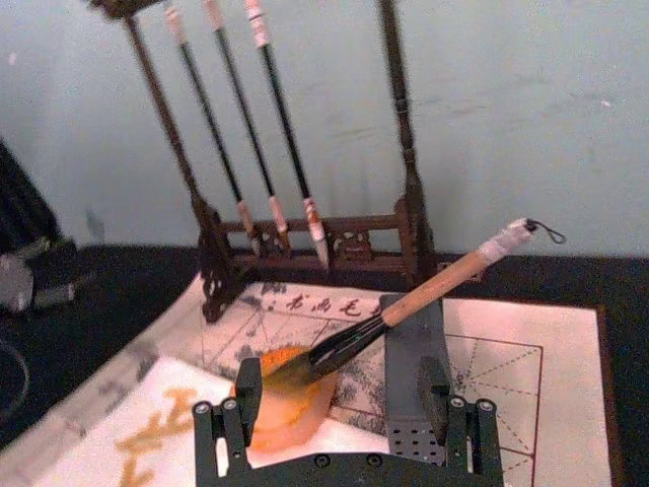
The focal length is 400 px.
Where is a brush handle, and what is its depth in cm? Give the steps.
Position in the image: (497, 248)
Endpoints: (385, 323), (529, 225)
Apparent span = √((529 - 385)² + (323 - 225)²) = 174 px
Actual span ≈ 11.3 cm
Distance from the camera = focal length · actual span / apparent span = 400 · 11.3 / 174 = 26.0 cm
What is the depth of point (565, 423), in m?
0.264
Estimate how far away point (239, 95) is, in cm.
35.5
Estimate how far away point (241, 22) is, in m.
0.458
